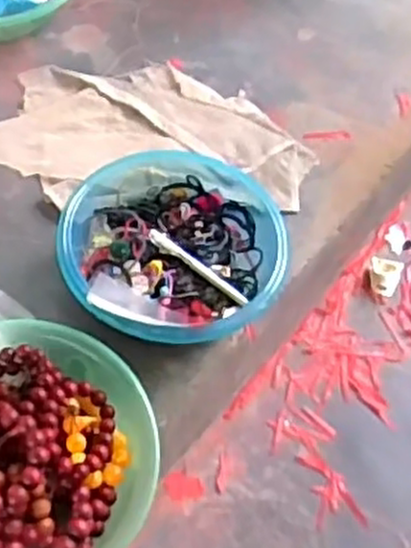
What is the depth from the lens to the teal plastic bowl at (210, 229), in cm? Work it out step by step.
Edges: (55, 248), (291, 248)
Physical span across the line of sight ≈ 24.7 cm
Span in pixels = 291 − 55 = 236 px
Focal length ≈ 770 px
Distance = focal length × physical span / span in pixels = 770 × 24.7 / 236 = 80.6 cm
